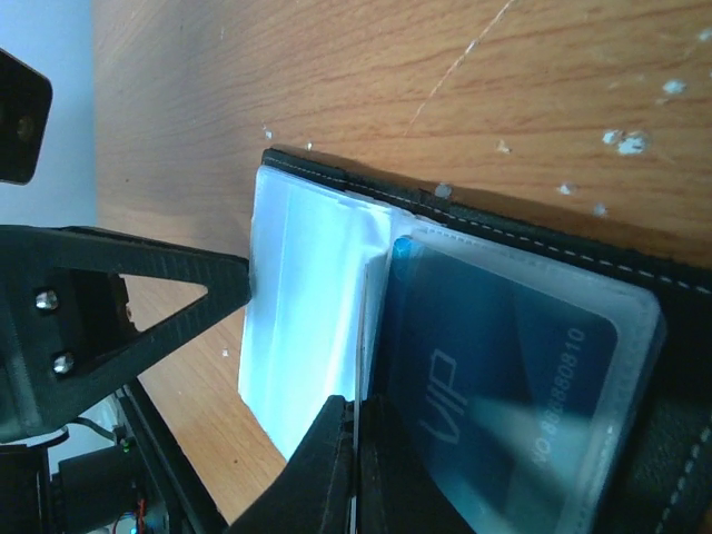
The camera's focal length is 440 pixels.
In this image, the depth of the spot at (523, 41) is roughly 8.7 cm.
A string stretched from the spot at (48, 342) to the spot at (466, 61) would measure 14.7 cm.
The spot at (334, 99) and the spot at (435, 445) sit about 10.5 cm from each other.
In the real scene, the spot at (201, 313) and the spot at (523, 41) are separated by 12.9 cm, point to point.
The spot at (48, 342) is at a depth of 13.7 cm.
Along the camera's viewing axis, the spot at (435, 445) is 10.0 cm out.
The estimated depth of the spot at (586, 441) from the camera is 7.4 cm.
